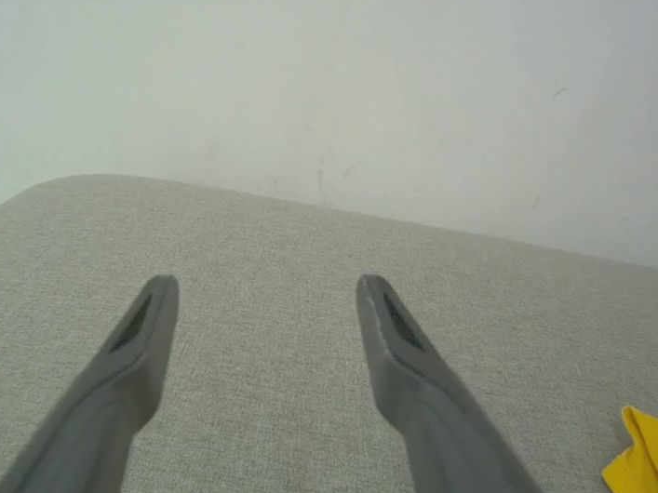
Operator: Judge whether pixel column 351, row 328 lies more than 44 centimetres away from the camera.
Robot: No
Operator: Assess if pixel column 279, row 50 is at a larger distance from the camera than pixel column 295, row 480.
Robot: Yes
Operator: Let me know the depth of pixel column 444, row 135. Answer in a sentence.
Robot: In camera coordinates, pixel column 444, row 135 has a depth of 54.4 centimetres.
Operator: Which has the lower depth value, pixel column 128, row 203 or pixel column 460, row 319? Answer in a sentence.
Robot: Of pixel column 128, row 203 and pixel column 460, row 319, the camera is closer to pixel column 460, row 319.
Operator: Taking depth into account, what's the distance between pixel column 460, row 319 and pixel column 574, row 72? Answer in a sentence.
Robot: The direct distance between pixel column 460, row 319 and pixel column 574, row 72 works out to 33.4 centimetres.
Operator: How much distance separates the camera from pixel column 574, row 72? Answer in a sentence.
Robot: By my estimate, pixel column 574, row 72 is 49.3 centimetres from the camera.
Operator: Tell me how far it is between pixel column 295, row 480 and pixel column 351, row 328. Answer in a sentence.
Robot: The estimated distance from pixel column 351, row 328 to pixel column 295, row 480 is 10.5 centimetres.
